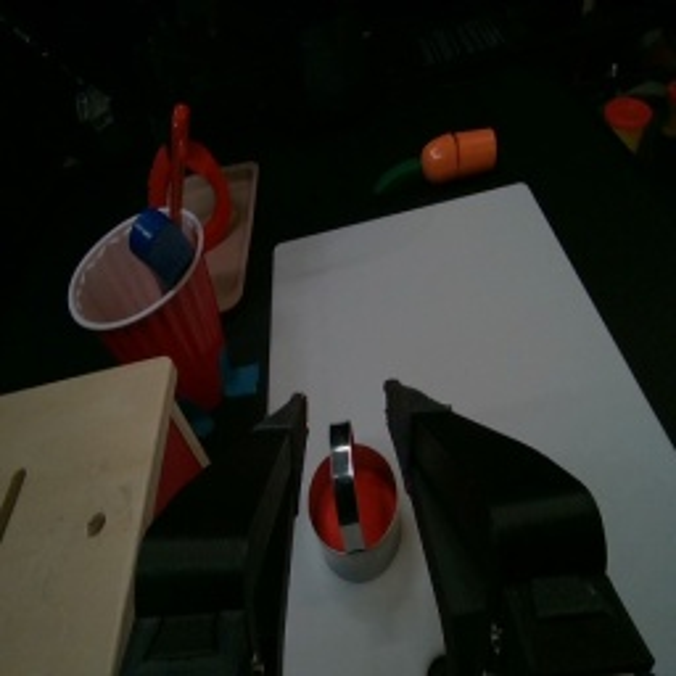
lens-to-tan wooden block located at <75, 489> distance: 0.205 metres.
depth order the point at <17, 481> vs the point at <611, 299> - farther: The point at <611, 299>.
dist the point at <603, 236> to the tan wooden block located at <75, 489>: 0.438 metres.
